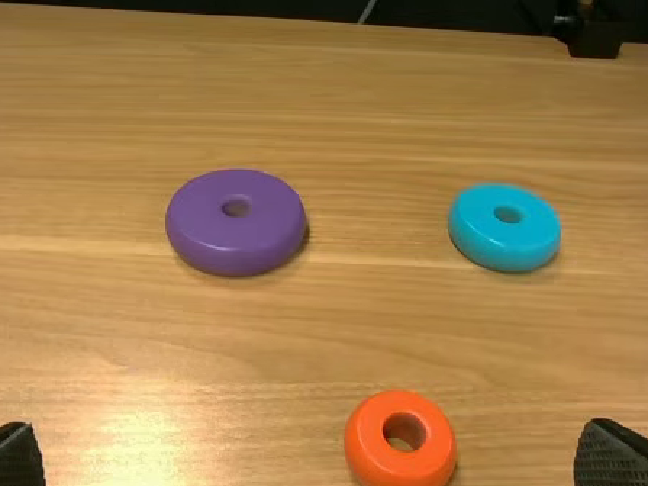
1. which one closer to camera, the spot at pixel (380,401) or the spot at pixel (254,351)?
spot at pixel (380,401)
2. Now find how far the spot at pixel (351,411) is from the spot at pixel (380,401). (Unit: cm)
2.3
3. how far away is the spot at pixel (368,23) from the camera in this shot
(Unit: cm)
61.5
4. What's the depth to the spot at pixel (564,328)? (Unit: cm)
28.8
